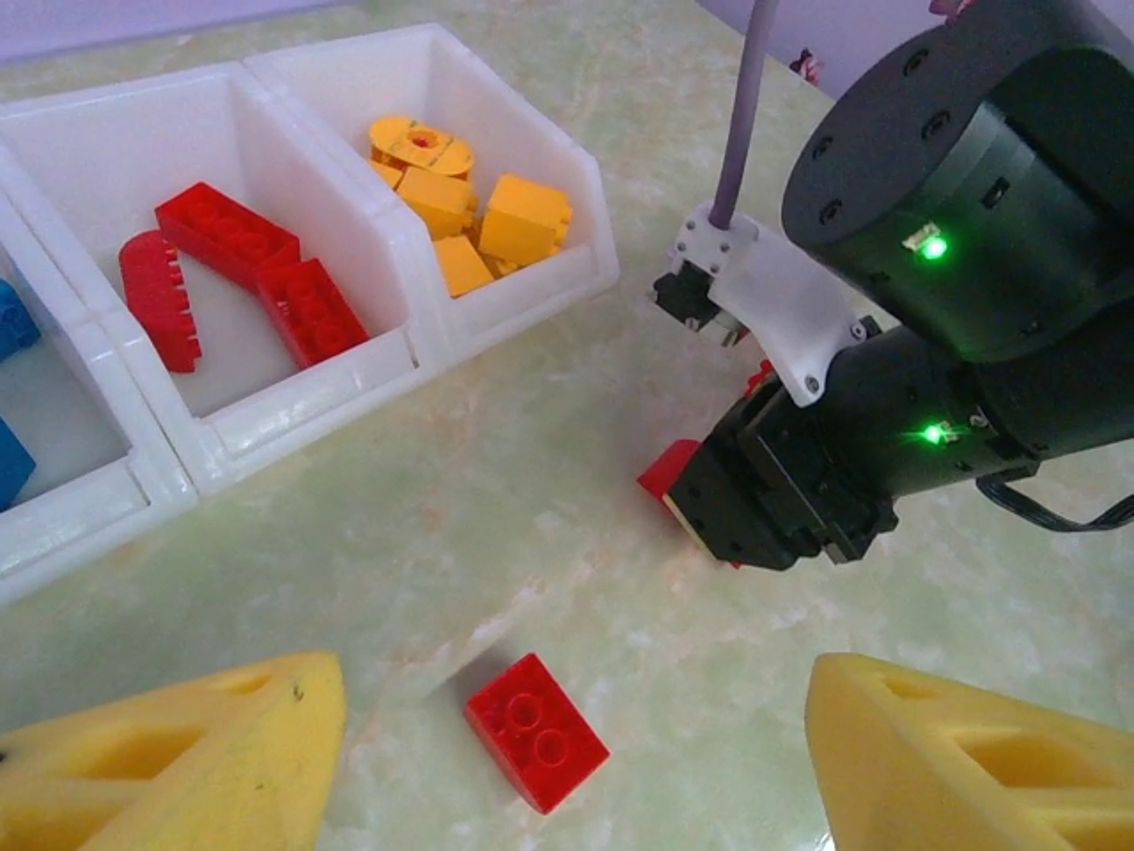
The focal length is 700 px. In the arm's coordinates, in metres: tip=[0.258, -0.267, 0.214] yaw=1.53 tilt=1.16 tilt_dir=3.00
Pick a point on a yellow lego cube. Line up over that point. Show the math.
Yellow lego cube: at (525, 222)
Going straight down, the gripper lands at: (449, 825)
Gap right in the picture ~ 0.003 m
Gap up in the picture ~ 0.265 m
Picture right, in the arm's axes = (cos(yaw), sin(yaw)) = (cos(1.53), sin(1.53)) = (0.041, 0.999)
Picture up, in the arm's axes = (-sin(yaw), cos(yaw)) = (-0.999, 0.041)
Move = gap right * picture right + gap up * picture up = 0.003 * (0.041, 0.999) + 0.265 * (-0.999, 0.041) = (-0.265, 0.014) m
Target = tip + move = (0.258, -0.267) + (-0.265, 0.014) = (-0.007, -0.253) m
Distance to move = sqrt((-0.265)**2 + 0.014**2) = 0.265 m
Already lined up (within 0.02 m)? 0.265 >= 0.02, so no
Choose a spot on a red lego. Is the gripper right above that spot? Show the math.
Red lego: at (528, 726)
Going straight down, the gripper lands at: (449, 825)
Gap right in the picture ~ 0.025 m
Gap up in the picture ~ 0.031 m
Picture right, in the arm's axes = (cos(yaw), sin(yaw)) = (cos(1.53), sin(1.53)) = (0.041, 0.999)
Picture up, in the arm's axes = (-sin(yaw), cos(yaw)) = (-0.999, 0.041)
Move = gap right * picture right + gap up * picture up = 0.025 * (0.041, 0.999) + 0.031 * (-0.999, 0.041) = (-0.030, 0.026) m
Target = tip + move = (0.258, -0.267) + (-0.030, 0.026) = (0.228, -0.241) m
Distance to move = sqrt((-0.030)**2 + 0.026**2) = 0.040 m
Lined up (within 0.02 m)? 0.040 >= 0.02, so no
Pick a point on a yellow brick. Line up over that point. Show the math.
Yellow brick: at (466, 273)
Going straight down, the gripper lands at: (449, 825)
Gap right in the picture ~ -0.022 m (as if seen from straight overhead; perspective puts the point's pixel right of the landing spot)
Gap up in the picture ~ 0.243 m
Picture right, in the arm's axes = (cos(yaw), sin(yaw)) = (cos(1.53), sin(1.53)) = (0.041, 0.999)
Picture up, in the arm's axes = (-sin(yaw), cos(yaw)) = (-0.999, 0.041)
Move = gap right * picture right + gap up * picture up = -0.022 * (0.041, 0.999) + 0.243 * (-0.999, 0.041) = (-0.244, -0.012) m
Target = tip + move = (0.258, -0.267) + (-0.244, -0.012) = (0.014, -0.279) m
Distance to move = sqrt((-0.244)**2 + (-0.012)**2) = 0.244 m
Already lined up (within 0.02 m)? 0.244 >= 0.02, so no
